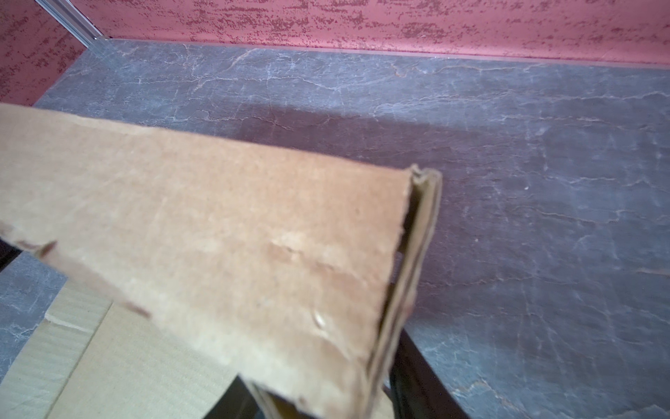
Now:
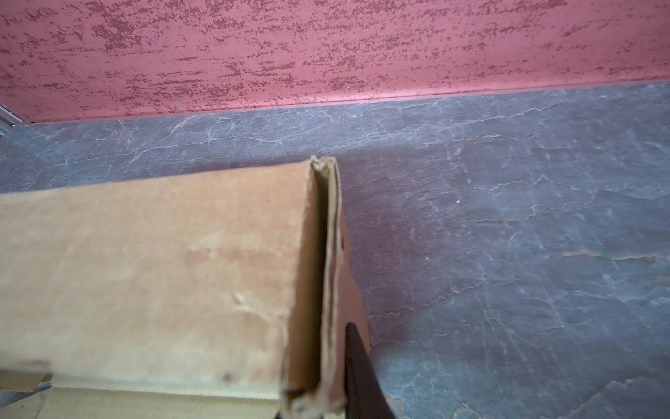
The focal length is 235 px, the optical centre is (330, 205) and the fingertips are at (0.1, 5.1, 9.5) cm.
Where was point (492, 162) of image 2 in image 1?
[580, 151]
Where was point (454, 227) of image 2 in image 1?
[514, 215]
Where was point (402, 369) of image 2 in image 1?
[428, 334]
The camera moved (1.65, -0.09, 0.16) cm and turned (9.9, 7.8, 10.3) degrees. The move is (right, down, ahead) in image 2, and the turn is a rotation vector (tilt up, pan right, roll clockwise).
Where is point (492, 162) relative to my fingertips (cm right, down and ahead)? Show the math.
Same point in image 1: (580, 151)
Lens distortion: small, but non-square pixels can throw off triangulation
Estimated depth: about 23.6 cm
Right of the camera: about 16.2 cm
Down from the camera: about -4.0 cm
Offset = (right, down, depth) - fingertips = (16.2, -4.0, 23.6) - (0.1, 5.1, 9.5) = (16.1, -9.1, 14.1) cm
Between the fingers? no
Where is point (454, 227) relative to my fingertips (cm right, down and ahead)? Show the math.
Same point in image 1: (514, 215)
Lens distortion: small
With the camera's turn undone = (514, 215) rotated by (-9.9, -7.8, -10.3) degrees = (471, 225)
Parallax in x = 471 - 454 = 17 px
Pixels from centre = 471 - 330 = 141 px
Depth = (focal length * move right - pixels from centre * move ahead) / parallax = (235 * 1.65 - 141 * 0.16) / 17 = (387.75 - 22.56) / 17 = 365.19 / 17 = 21.5 cm
Right of the camera = (x - centre x) * depth / focal length = (454 - 330) * 21.5 / 235 = 11.3 cm
Down from the camera = (y - centre y) * depth / focal length = (227 - 205) * 21.5 / 235 = 2.0 cm
Offset = (right, down, depth) - fingertips = (11.3, 2.0, 21.5) - (0.1, 5.1, 9.5) = (11.2, -3.1, 12.0) cm
Between the fingers? no
